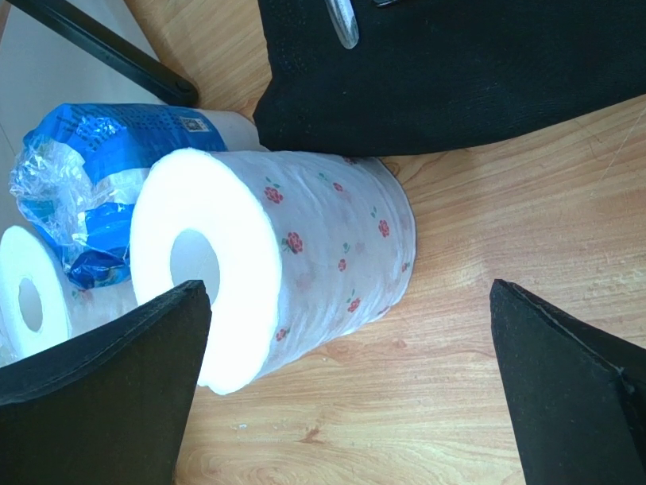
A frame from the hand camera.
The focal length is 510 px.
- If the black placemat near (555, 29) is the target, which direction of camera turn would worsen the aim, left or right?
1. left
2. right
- 1
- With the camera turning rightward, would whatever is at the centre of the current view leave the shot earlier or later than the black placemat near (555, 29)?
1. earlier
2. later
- 1
